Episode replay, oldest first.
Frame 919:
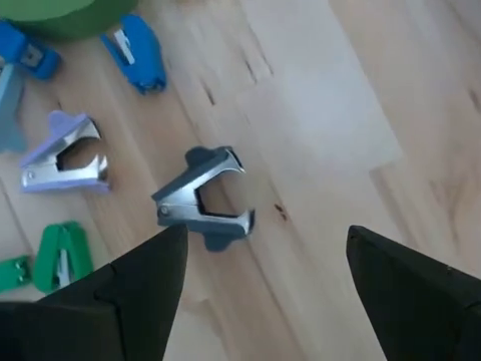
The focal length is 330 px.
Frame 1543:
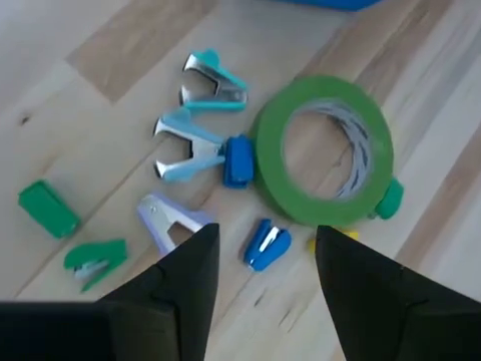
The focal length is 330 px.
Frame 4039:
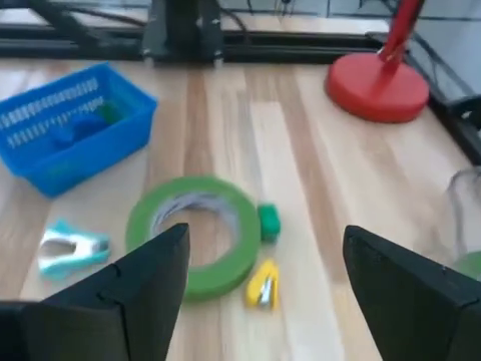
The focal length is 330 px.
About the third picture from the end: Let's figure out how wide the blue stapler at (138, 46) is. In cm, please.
2.5 cm
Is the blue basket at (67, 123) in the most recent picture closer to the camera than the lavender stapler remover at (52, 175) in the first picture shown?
no
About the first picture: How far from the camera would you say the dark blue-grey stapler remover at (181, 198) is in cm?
17.0 cm
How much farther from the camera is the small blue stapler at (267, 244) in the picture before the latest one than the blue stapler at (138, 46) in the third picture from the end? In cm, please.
7.7 cm
